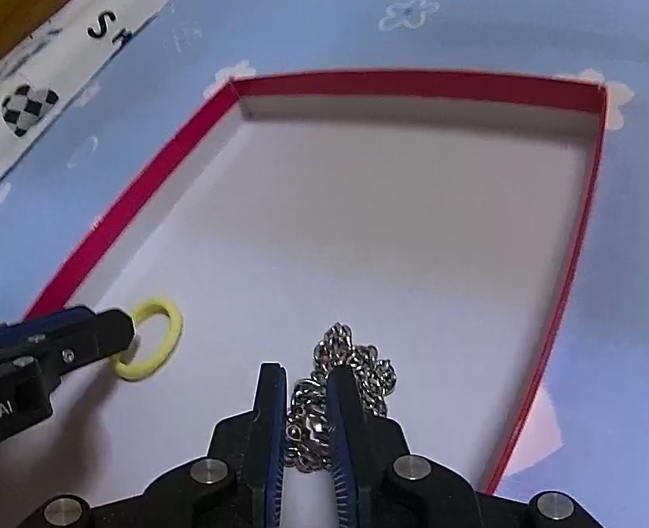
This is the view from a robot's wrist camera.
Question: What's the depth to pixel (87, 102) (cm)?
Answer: 45.6 cm

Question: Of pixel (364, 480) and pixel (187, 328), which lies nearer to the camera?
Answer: pixel (364, 480)

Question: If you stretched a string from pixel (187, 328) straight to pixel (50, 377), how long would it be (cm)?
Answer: 7.0 cm

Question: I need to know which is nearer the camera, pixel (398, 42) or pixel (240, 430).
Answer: pixel (240, 430)

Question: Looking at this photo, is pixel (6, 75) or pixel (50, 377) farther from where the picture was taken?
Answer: pixel (6, 75)

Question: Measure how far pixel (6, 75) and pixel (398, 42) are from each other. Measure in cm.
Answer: 68.0 cm

